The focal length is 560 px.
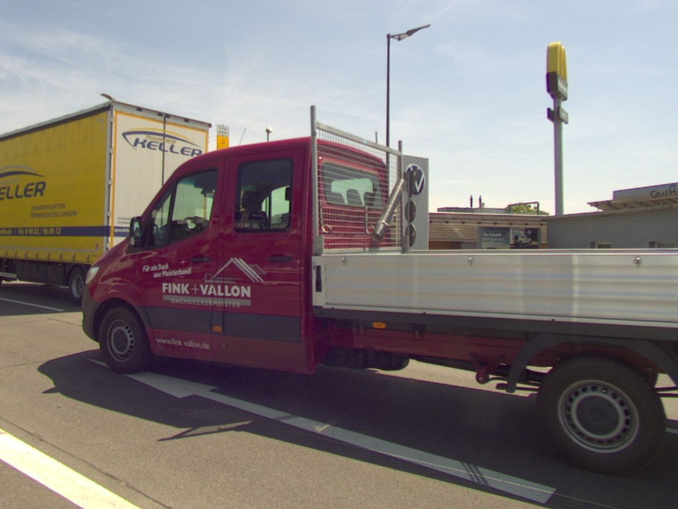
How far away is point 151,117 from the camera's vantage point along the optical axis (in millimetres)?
10823

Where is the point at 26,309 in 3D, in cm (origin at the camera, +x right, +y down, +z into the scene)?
(-619, 108, 1049)

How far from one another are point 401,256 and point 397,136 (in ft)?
3.99

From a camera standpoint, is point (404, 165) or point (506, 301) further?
point (404, 165)

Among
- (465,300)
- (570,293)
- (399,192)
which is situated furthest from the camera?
(399,192)

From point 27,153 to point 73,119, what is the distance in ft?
7.66

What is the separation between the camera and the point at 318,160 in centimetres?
461

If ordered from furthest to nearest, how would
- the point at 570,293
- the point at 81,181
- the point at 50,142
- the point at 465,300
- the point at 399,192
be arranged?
the point at 50,142 > the point at 81,181 > the point at 399,192 > the point at 465,300 > the point at 570,293

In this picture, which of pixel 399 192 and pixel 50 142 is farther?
pixel 50 142

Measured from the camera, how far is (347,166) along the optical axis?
4509 millimetres

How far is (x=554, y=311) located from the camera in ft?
12.3

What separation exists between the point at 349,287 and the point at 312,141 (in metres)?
1.24

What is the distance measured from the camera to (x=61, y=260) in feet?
37.2

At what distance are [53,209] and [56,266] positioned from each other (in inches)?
54.7

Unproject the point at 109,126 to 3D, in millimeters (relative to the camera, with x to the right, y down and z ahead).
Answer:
(-4491, -2427, 10365)

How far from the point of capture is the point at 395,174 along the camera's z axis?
4.77 metres

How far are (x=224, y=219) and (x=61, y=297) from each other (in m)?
9.18

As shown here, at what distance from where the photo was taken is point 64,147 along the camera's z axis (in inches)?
447

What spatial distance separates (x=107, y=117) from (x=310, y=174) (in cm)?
584

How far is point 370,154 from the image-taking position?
14.1 feet

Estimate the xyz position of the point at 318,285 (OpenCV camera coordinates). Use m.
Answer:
(-0.17, 0.24, 4.53)

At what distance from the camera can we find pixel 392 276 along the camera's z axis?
13.8ft

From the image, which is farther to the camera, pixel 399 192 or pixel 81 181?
pixel 81 181
